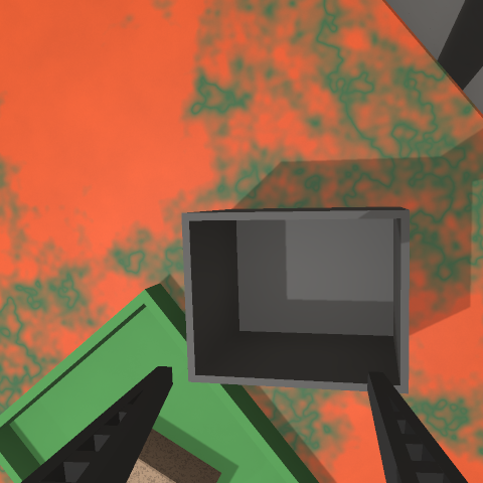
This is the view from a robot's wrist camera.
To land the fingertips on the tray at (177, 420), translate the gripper 7.9 centimetres left, 12.3 centimetres down and 15.3 centimetres forward.
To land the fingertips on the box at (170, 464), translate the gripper 7.8 centimetres left, 14.0 centimetres down and 12.9 centimetres forward.
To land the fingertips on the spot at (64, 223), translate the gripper 16.1 centimetres left, 1.1 centimetres up and 18.6 centimetres forward.
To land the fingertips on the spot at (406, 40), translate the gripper 7.0 centimetres right, 12.8 centimetres up and 16.8 centimetres forward.
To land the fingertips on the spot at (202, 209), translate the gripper 5.9 centimetres left, 2.4 centimetres up and 17.3 centimetres forward.
